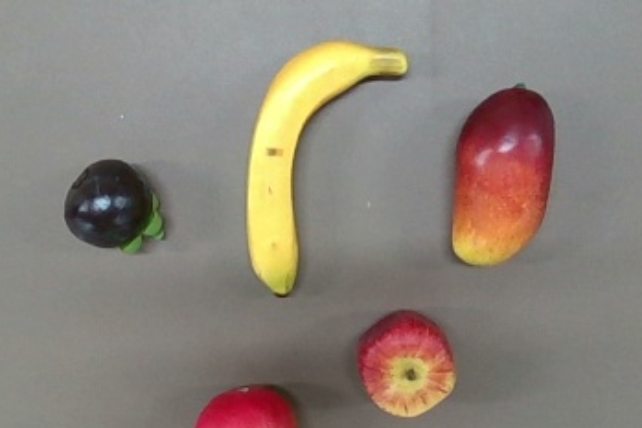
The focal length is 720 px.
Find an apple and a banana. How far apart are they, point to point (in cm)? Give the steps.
Apple: pixel (403, 351), depth ≈ 47.6 cm
Banana: pixel (330, 67), depth ≈ 47.7 cm
Offset in the image plane ≈ 19.7 cm
Depth offset = 47.7 - 47.6 = 0.1 cm
Distance = √(offset in the image plane² + depth offset²) = √(19.7² + 0.1²) = 19.7 cm
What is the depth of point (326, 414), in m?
0.546
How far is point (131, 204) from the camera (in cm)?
49.0
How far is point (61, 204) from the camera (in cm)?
54.0
